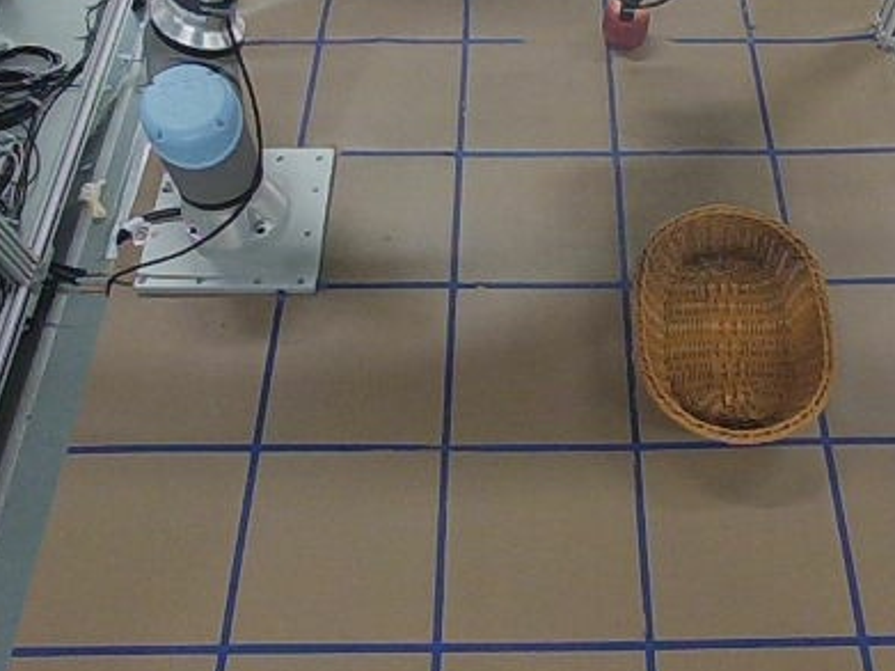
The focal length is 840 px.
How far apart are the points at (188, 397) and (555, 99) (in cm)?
70.9
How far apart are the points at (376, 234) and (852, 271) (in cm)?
67.9
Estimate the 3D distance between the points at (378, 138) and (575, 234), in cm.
35.3
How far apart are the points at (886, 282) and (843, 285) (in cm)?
6.1
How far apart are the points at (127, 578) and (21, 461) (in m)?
1.15
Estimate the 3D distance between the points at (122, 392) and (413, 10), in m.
0.79
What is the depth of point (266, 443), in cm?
106.8
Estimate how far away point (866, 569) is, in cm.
98.0
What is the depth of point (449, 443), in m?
1.06
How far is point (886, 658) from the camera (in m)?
0.93
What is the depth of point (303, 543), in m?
1.00
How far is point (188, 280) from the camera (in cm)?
117.7
